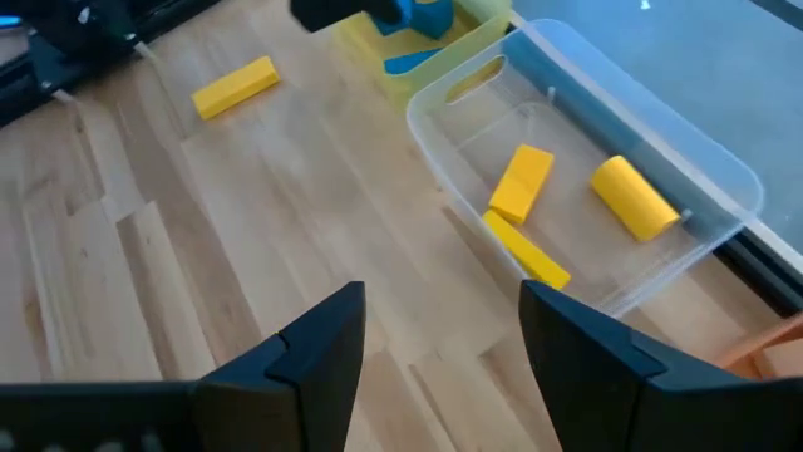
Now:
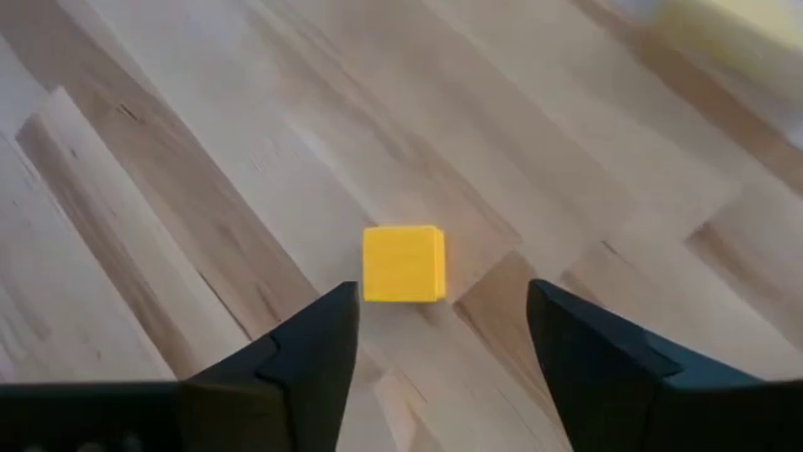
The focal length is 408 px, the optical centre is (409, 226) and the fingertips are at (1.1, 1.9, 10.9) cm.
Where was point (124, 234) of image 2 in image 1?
[164, 297]
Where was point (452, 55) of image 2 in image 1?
[374, 227]
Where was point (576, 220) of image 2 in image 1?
[422, 334]
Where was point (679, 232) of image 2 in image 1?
[475, 350]
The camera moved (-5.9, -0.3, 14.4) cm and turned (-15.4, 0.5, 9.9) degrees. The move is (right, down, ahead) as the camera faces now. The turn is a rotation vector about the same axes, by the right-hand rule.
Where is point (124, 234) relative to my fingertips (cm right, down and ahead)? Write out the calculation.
Match in image 1: (164, 297)
Lens distortion: small
Without the rotation = (164, 297) rotated by (15.4, -0.5, -9.9) degrees = (171, 228)
Shift in x = 171 − 124 = 47 px
Pixels from centre = 171 − 409 = -238 px
Depth = (focal length × move right − pixels from centre × move ahead) ÷ shift = (408 × (-5.9) − (-238) × 14.4) ÷ 47 = (-2407.2 − (-3427.2)) ÷ 47 = 1020 ÷ 47 = 21.7 cm
Right of the camera = (x − centre x) × depth ÷ focal length = (124 − 409) × 21.7 ÷ 408 = -15.2 cm
Down from the camera = (y − centre y) × depth ÷ focal length = (234 − 226) × 21.7 ÷ 408 = 0.4 cm
From the fingertips = (right, down, depth) − fingertips = (-15.2, 0.4, 21.7) − (1.1, 1.9, 10.9) = (-16.3, -1.5, 10.8) cm
Would the fingertips close on that exact spot? no
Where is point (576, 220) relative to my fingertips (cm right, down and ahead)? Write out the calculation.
Match in image 1: (422, 334)
Lens distortion: small
Without the rotation = (422, 334) rotated by (15.4, -0.5, -9.9) degrees = (427, 219)
Shift in x = 427 − 576 = -149 px
Pixels from centre = 427 − 409 = 18 px
Depth = (focal length × move right − pixels from centre × move ahead) ÷ shift = (408 × (-5.9) − 18 × 14.4) ÷ (-149) = (-2407.2 − 259.2) ÷ (-149) = -2666.4 ÷ (-149) = 17.9 cm
Right of the camera = (x − centre x) × depth ÷ focal length = (576 − 409) × 17.9 ÷ 408 = 7.3 cm
Down from the camera = (y − centre y) × depth ÷ focal length = (220 − 226) × 17.9 ÷ 408 = -0.3 cm
From the fingertips = (right, down, depth) − fingertips = (7.3, -0.3, 17.9) − (1.1, 1.9, 10.9) = (6.2, -2.2, 7.0) cm
Would the fingertips close on that exact spot? no
